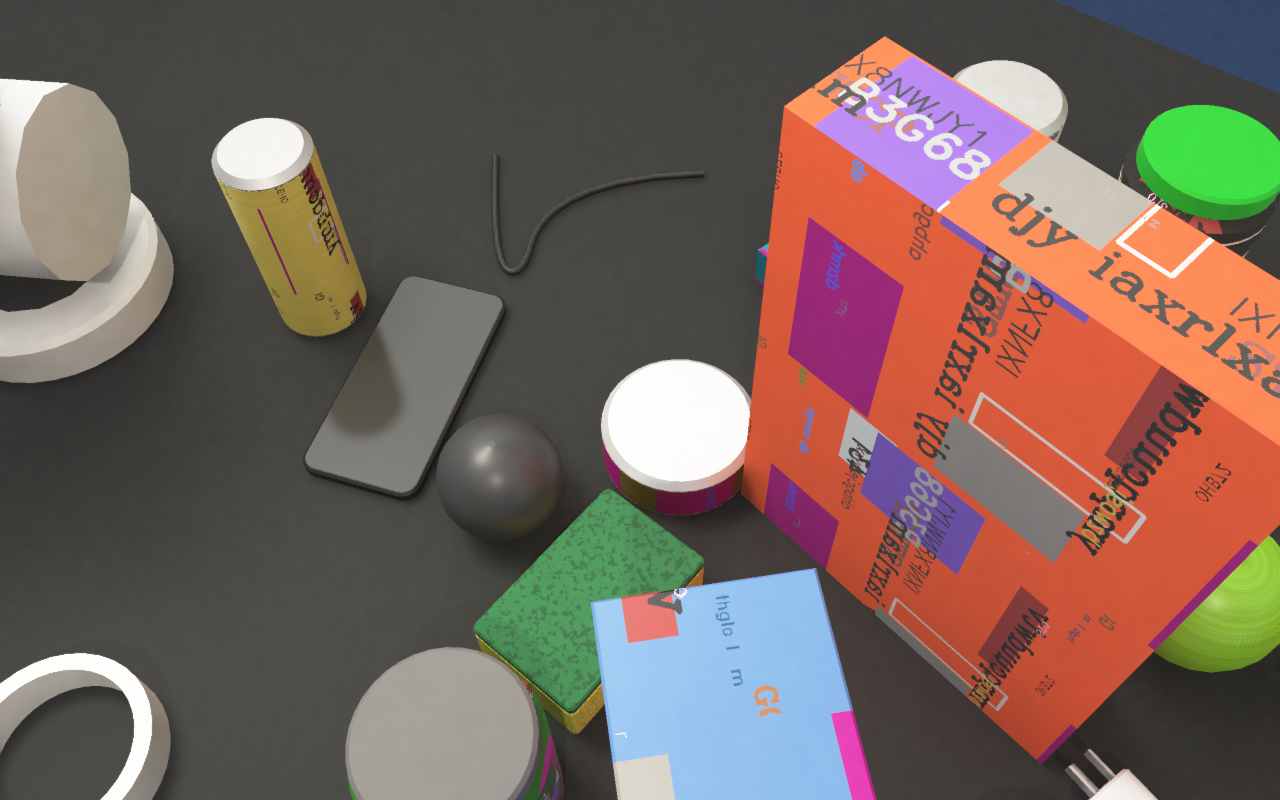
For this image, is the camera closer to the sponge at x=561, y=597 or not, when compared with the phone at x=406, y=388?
yes
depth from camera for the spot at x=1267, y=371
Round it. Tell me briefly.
Roughly 32 cm from the viewpoint.
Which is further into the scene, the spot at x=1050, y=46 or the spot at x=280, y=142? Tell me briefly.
My answer is the spot at x=1050, y=46.
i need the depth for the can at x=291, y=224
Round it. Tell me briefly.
Roughly 60 cm.
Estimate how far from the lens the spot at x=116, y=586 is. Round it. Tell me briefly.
That's 60 cm.
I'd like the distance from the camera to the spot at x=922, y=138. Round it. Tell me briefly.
38 cm or so.
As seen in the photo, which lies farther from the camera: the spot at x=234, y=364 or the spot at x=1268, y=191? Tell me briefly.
The spot at x=234, y=364.
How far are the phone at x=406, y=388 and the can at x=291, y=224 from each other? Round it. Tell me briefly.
I get 11 cm.
